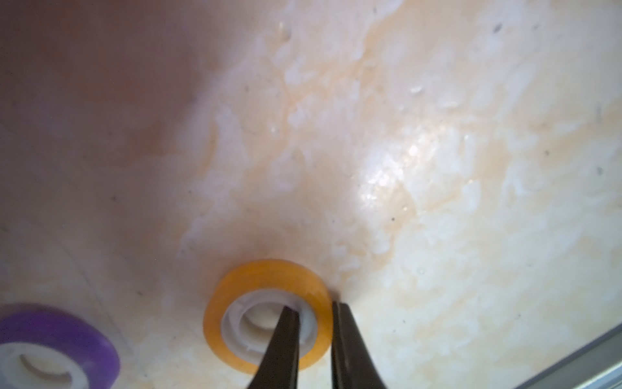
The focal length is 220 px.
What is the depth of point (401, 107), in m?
0.071
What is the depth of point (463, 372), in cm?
12.0
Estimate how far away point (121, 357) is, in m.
0.101
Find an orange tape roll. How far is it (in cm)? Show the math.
Position in the image: (269, 284)
Opposite edges: (203, 319), (331, 312)
Size in the image = √((331 − 203)² + (319 − 312)²) = 128 px
Physical size ≈ 5.2 cm
Depth = focal length × physical size ÷ size in the image = 220 × 5.2 ÷ 128 = 8.9 cm
